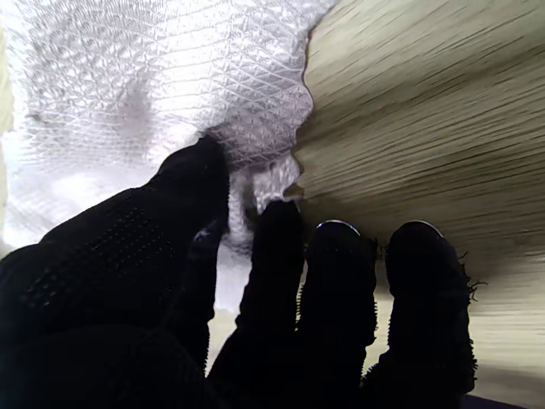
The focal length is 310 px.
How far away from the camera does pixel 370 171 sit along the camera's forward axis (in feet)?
0.311

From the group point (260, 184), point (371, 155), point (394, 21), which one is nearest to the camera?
point (394, 21)

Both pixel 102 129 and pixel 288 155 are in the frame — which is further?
pixel 102 129

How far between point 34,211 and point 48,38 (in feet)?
0.474

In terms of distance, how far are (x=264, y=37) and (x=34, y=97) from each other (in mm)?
107

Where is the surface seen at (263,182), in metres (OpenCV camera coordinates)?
(-0.004, -0.008, 0.111)

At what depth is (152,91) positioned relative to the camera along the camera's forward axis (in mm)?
100

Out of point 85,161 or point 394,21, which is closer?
point 394,21

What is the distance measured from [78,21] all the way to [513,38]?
4.41 inches

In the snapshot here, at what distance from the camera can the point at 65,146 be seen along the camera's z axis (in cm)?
13.8

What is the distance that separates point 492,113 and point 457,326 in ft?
0.200

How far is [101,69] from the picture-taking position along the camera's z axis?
0.329ft

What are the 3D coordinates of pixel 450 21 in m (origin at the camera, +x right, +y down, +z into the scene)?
(0.035, -0.036, 0.065)

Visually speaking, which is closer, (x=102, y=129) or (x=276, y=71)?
(x=276, y=71)

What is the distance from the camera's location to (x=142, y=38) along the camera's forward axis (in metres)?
0.088

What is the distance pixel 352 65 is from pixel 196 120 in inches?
2.02

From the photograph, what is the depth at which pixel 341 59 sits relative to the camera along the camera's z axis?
76mm

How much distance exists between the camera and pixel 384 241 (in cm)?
11.3

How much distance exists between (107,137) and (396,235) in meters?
0.117

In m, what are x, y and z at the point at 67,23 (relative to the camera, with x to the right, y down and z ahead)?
(-0.065, -0.057, 0.093)

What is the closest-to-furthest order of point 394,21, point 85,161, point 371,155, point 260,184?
1. point 394,21
2. point 371,155
3. point 260,184
4. point 85,161

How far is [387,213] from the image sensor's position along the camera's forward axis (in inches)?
4.07

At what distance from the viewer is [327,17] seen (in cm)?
7.2
